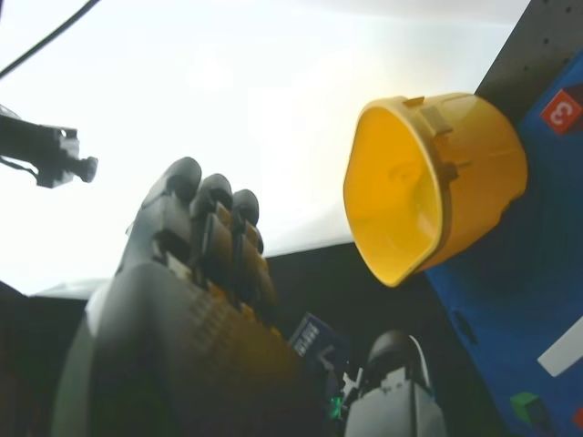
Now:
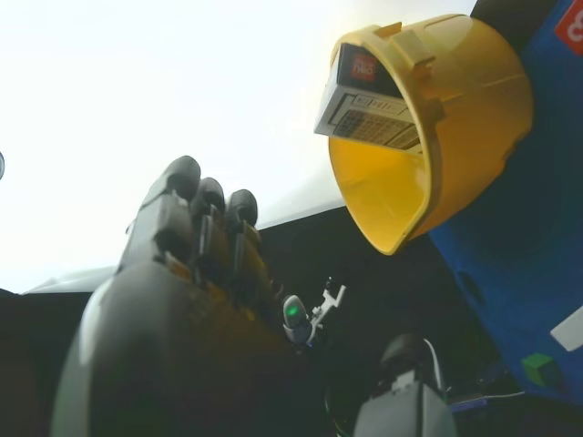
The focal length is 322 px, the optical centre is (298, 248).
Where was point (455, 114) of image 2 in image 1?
[466, 175]
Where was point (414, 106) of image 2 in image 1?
[433, 166]
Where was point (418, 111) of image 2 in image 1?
[436, 170]
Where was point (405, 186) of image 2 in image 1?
[412, 229]
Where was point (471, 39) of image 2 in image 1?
[479, 116]
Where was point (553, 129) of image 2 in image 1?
[542, 194]
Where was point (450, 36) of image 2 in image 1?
[463, 112]
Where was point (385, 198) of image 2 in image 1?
[393, 238]
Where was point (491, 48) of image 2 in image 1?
[495, 125]
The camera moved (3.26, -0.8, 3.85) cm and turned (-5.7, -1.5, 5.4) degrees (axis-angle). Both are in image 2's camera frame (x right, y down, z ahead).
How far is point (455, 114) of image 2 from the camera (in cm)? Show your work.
Same point in image 1: (466, 175)
Lens distortion: too large to triangulate
Depth by eye ≈ 21.5 cm
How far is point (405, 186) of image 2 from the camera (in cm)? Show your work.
Same point in image 1: (412, 229)
Lens distortion: small
With the camera's turn undone = (412, 229) rotated by (5.7, 1.5, -5.4) degrees = (419, 185)
Parallax in x = 419 - 405 = 14 px
Pixels from centre = 419 - 298 = 121 px
Depth = (focal length * move right - pixels from centre * move ahead) / parallax = (322 * 3.26 - 121 * 3.85) / 14 = (1049.72 - 465.85) / 14 = 583.87 / 14 = 41.7 cm
